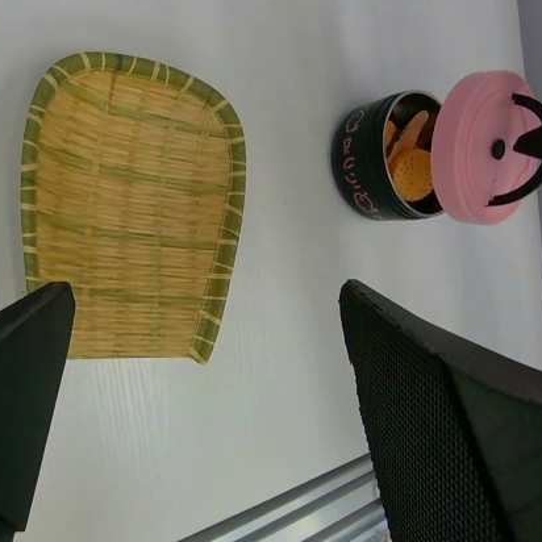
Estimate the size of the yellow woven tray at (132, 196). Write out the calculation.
Actual size: about 20.5 cm
Opposite edges: (126, 355), (138, 58)
Size in pixels = sqrt((138 - 126)^2 + (355 - 58)^2) = 297 px
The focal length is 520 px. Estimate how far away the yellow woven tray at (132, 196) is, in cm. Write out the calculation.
Distance = focal length * actual size / size in pixels = 520 * 20.5 / 297 = 35.9 cm
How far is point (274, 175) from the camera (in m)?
0.458
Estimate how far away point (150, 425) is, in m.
0.384
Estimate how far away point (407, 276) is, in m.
0.547
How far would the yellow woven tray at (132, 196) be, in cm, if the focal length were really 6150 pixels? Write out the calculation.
Distance = focal length * actual size / size in pixels = 6150 * 20.5 / 297 = 424.5 cm
